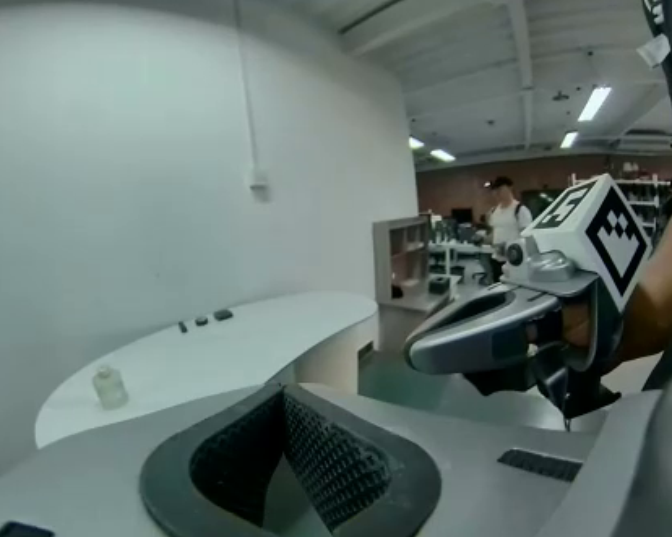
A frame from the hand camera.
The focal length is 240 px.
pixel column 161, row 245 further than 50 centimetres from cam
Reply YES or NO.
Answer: YES
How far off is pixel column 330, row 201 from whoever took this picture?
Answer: about 148.6 centimetres
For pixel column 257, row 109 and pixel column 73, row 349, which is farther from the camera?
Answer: pixel column 257, row 109
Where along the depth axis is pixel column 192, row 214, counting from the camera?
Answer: about 84.2 centimetres
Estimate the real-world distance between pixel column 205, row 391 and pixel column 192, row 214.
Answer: about 68.6 centimetres
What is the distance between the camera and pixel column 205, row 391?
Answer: about 46.9 centimetres
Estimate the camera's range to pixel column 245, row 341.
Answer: about 71.4 centimetres
